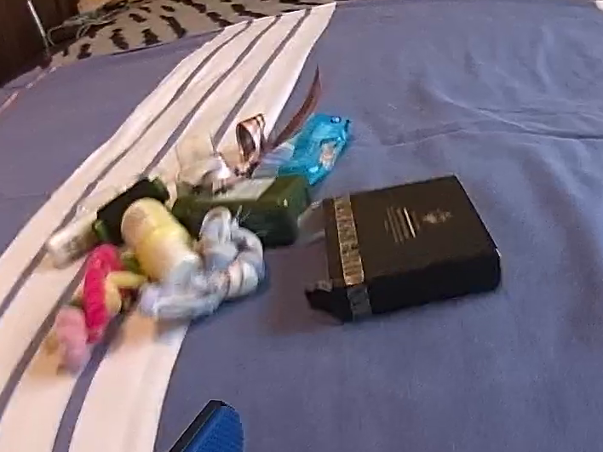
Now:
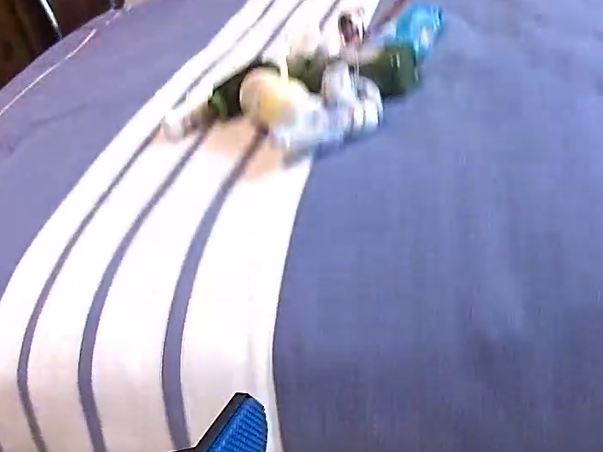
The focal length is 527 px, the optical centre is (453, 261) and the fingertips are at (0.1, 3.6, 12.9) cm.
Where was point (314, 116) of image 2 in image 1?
[187, 277]
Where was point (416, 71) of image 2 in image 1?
[308, 209]
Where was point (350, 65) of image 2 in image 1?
[232, 209]
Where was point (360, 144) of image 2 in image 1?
[239, 306]
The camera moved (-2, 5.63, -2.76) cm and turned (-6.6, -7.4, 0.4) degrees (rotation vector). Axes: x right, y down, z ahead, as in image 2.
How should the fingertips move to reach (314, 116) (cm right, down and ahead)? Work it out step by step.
In image 1: (187, 277)
Lens distortion: too large to triangulate
Depth by eye ≈ 26.2 cm
Right of the camera ≈ -7.3 cm
Down from the camera ≈ -7.6 cm
From the fingertips = (right, down, depth) - fingertips = (-7.3, -7.6, 26.2) - (0.1, 3.6, 12.9) = (-7.4, -11.2, 13.3) cm
Between the fingers? no
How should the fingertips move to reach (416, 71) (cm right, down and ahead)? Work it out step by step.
In image 1: (308, 209)
Lens distortion: too large to triangulate
Depth by eye ≈ 31.9 cm
Right of the camera ≈ -2.3 cm
Down from the camera ≈ -12.1 cm
From the fingertips = (right, down, depth) - fingertips = (-2.3, -12.1, 31.9) - (0.1, 3.6, 12.9) = (-2.4, -15.7, 19.0) cm
Between the fingers? no
